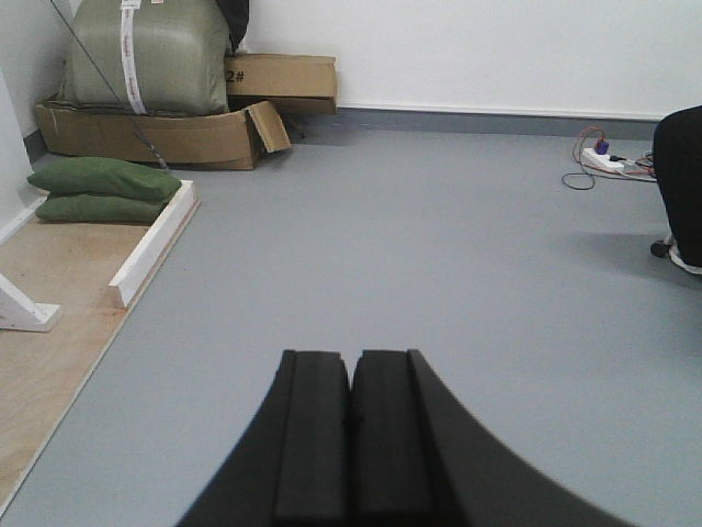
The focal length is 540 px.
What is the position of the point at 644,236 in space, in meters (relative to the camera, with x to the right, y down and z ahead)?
(1.048, -0.032, 1.947)

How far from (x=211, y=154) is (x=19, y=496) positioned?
4.889 feet

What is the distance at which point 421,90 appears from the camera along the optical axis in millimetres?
2666

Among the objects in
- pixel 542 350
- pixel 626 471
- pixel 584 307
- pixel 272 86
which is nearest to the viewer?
pixel 626 471

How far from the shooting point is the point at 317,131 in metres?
2.741

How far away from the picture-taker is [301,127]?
2716mm

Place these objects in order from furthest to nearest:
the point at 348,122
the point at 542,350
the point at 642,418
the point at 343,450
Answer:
the point at 348,122
the point at 542,350
the point at 642,418
the point at 343,450

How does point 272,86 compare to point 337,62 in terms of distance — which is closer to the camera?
point 272,86

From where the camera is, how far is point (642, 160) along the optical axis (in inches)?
98.08

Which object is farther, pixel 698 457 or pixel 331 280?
pixel 331 280

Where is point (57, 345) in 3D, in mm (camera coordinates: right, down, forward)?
(-744, 255, 1398)

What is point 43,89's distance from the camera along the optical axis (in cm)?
238.5

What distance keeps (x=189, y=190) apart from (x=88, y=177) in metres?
0.330

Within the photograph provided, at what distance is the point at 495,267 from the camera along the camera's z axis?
1.760 meters

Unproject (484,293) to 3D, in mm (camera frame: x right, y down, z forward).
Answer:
(406, 145, 1641)

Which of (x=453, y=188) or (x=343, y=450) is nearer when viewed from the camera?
(x=343, y=450)

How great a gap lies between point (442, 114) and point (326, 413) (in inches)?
107.51

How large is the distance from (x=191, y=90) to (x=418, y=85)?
110.2 cm

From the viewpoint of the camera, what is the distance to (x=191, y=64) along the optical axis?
2.119m

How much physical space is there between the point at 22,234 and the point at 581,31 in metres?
2.408

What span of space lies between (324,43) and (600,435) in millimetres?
2053

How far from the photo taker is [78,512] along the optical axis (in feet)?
3.407

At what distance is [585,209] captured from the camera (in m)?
2.111
